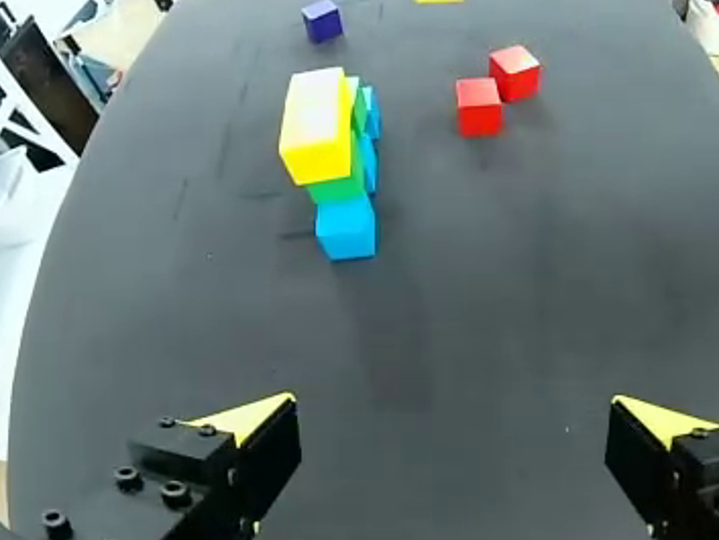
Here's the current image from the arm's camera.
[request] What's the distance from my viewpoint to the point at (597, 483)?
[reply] about 18.0 cm
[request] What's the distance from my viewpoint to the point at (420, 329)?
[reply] about 24.2 cm
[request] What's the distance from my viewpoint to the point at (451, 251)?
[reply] about 25.8 cm
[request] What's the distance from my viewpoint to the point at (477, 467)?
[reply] about 20.1 cm
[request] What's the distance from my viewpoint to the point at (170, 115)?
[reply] about 39.1 cm
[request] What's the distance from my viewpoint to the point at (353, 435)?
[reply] about 22.5 cm
